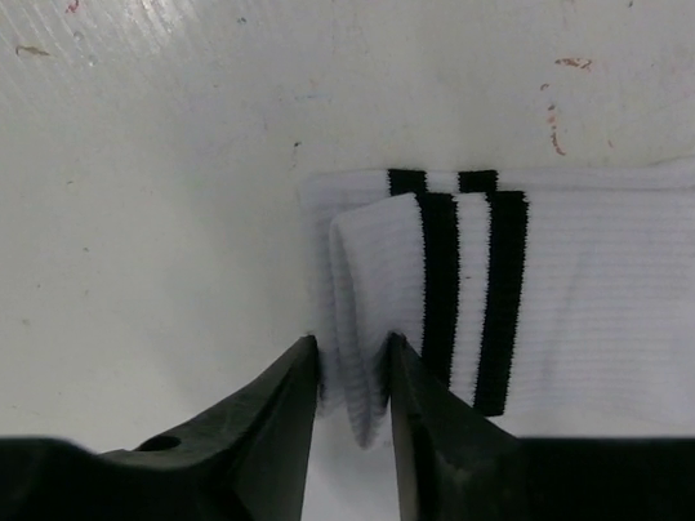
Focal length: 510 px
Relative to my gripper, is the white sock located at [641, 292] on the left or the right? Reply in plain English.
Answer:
In this image, the white sock located at [641, 292] sits on the gripper's right.
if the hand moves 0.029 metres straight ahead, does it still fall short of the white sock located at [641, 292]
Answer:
No.
